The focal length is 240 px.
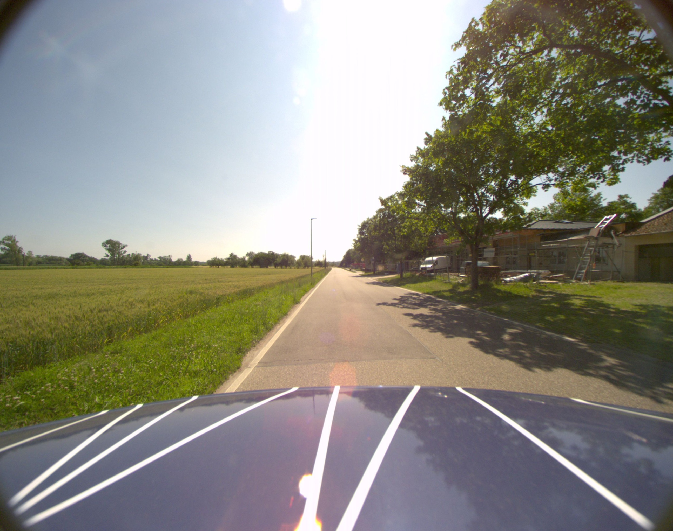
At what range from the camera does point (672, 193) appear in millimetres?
4467

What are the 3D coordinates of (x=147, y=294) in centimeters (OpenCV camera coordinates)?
(-786, 111, 974)

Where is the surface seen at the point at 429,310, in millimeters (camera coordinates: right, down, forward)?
(3324, 1544, 8546)

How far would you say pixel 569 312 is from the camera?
764cm

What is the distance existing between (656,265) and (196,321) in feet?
96.3

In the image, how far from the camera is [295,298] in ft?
35.0

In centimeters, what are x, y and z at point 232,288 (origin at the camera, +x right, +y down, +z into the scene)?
(-563, 111, 1266)

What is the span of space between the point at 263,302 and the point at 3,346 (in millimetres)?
6691

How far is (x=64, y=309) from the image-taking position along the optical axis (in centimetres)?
707

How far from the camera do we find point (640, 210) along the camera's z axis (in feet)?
137

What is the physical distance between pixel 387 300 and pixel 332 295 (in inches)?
146

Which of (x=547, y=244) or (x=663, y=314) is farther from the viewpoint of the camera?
(x=547, y=244)

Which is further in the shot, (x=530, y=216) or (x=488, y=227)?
(x=530, y=216)

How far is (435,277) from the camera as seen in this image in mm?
19384

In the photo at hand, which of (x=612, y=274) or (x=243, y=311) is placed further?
(x=612, y=274)

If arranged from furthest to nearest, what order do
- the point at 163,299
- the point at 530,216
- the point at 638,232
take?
the point at 638,232
the point at 530,216
the point at 163,299

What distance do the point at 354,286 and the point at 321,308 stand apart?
8743 mm

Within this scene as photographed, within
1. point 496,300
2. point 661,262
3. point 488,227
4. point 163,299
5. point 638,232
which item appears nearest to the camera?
point 163,299

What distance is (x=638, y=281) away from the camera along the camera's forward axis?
47.7 feet

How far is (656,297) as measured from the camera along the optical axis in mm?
9468

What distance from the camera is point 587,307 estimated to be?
27.5 ft

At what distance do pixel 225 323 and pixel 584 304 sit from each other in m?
12.4

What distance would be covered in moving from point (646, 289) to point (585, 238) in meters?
11.0
